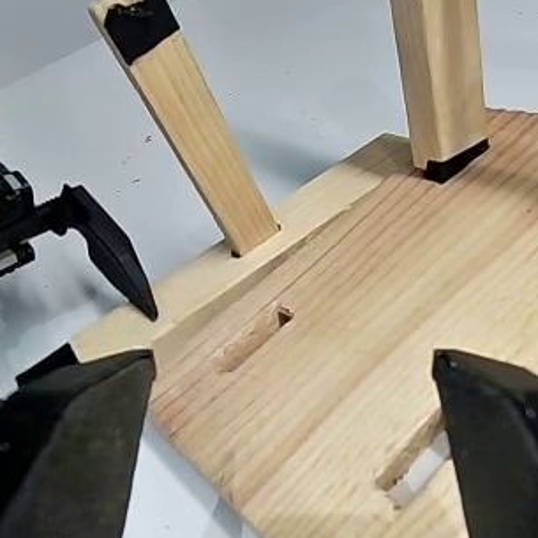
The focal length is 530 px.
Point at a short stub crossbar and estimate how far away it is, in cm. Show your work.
Location: (186, 108)
Edges: (161, 128), (216, 100)
Apparent size = √((216 − 161)² + (128 − 100)²) = 62 px
Actual size ≈ 2.6 cm
Distance = focal length × actual size / apparent size = 530 × 2.6 / 62 = 22.2 cm
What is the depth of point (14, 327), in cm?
31.6
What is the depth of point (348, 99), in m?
0.39
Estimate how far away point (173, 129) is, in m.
0.22
